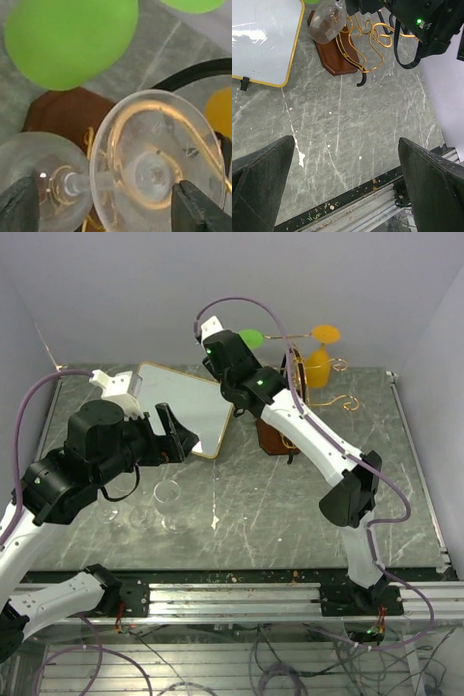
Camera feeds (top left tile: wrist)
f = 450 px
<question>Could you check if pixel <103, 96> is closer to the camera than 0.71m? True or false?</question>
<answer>true</answer>
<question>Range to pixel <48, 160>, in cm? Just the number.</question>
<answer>25.0</answer>
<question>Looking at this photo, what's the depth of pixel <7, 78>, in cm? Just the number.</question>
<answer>44.1</answer>
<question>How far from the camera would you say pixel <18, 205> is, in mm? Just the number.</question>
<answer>113</answer>
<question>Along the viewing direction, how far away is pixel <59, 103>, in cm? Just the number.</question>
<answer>44.8</answer>
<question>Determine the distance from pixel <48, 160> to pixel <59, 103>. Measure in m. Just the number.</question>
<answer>0.202</answer>
